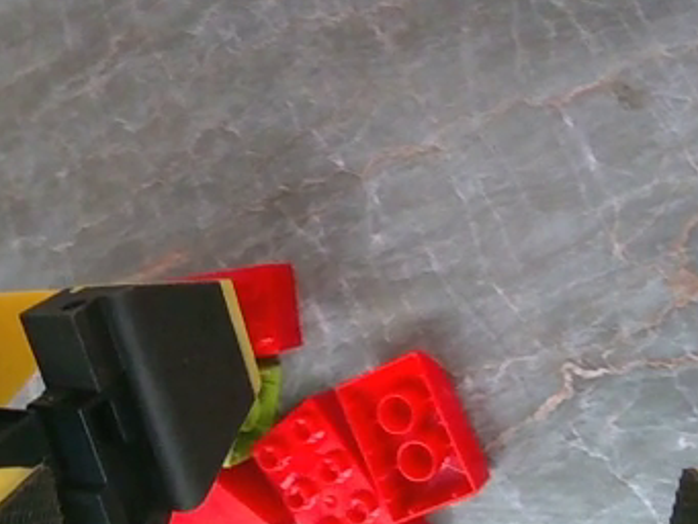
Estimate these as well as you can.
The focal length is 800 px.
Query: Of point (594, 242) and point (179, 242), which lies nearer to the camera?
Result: Point (594, 242).
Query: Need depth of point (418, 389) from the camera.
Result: 10.4 in.
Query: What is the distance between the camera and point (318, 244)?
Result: 11.7 in.
